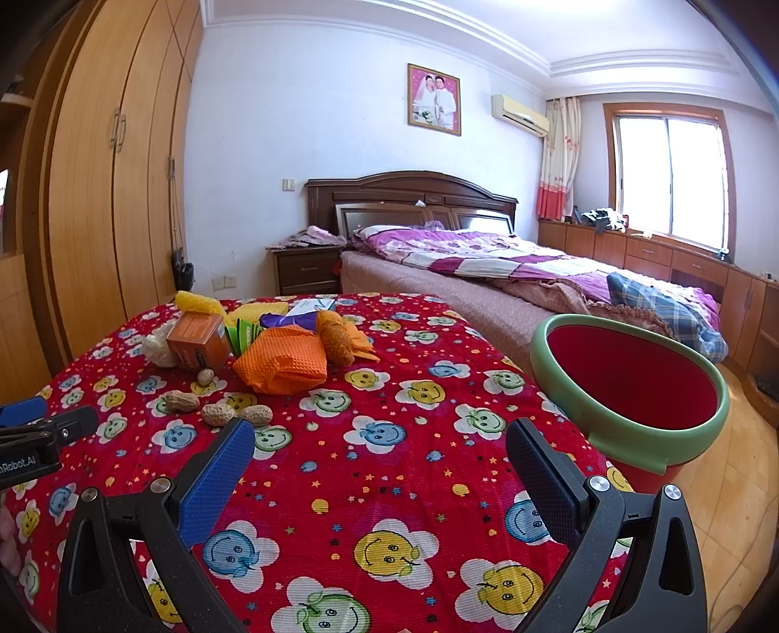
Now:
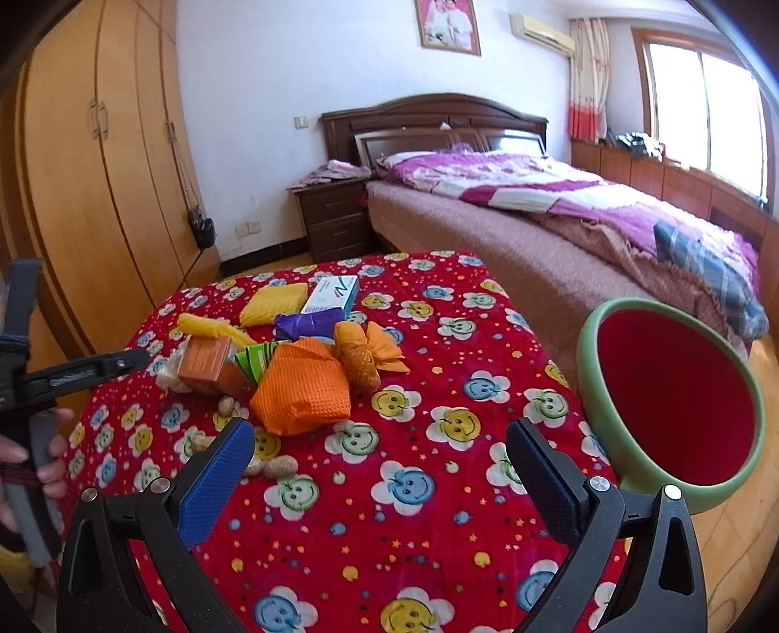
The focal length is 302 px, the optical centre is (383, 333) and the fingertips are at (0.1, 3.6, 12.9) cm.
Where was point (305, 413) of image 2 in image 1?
[287, 368]
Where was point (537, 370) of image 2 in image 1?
[494, 360]
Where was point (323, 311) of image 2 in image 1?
[304, 314]
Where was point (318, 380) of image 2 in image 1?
[300, 347]
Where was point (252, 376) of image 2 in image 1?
[238, 348]
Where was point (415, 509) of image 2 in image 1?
[387, 448]
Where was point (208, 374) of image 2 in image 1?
[197, 339]
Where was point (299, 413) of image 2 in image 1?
[281, 367]
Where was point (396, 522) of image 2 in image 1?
[369, 459]
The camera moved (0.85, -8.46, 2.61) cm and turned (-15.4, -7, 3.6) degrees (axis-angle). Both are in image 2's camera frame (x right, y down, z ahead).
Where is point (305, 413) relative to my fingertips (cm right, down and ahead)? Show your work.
Same point in image 1: (287, 368)
Lens distortion: small
Without the rotation = (287, 368) rotated by (15.4, 7, -3.6) degrees = (326, 291)
Shift in y = 291 - 413 = -122 px
Pixels from centre = 291 - 333 = -42 px
Depth = (focal length * move down - pixels from centre * move ahead) / shift = (302 * (-8.46) - (-42) * 2.61) / (-122) = (-2554.92 - (-109.62)) / (-122) = -2445.3 / (-122) = 20.0 cm
Right of the camera ~ -5.4 cm
Down from the camera ~ 5.6 cm
Offset = (right, down, depth) - fingertips = (-5.4, 5.6, 20.0) - (0.1, 3.6, 12.9) = (-5.5, 2.0, 7.1) cm
Between the fingers? no
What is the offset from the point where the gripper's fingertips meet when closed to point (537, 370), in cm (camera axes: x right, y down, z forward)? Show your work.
Same point in image 1: (494, 360)
Lens distortion: large, but it has little effect on this depth
Without the rotation = (494, 360) rotated by (15.4, 7, -3.6) degrees = (539, 268)
Shift in y = 268 - 370 = -102 px
Pixels from centre = 268 - 333 = -65 px
Depth = (focal length * move down - pixels from centre * move ahead) / shift = (302 * (-8.46) - (-65) * 2.61) / (-102) = (-2554.92 - (-169.65)) / (-102) = -2385.27 / (-102) = 23.4 cm
Right of the camera ~ 13.3 cm
Down from the camera ~ 3.2 cm
Offset = (right, down, depth) - fingertips = (13.3, 3.2, 23.4) - (0.1, 3.6, 12.9) = (13.2, -0.4, 10.5) cm
Between the fingers? no
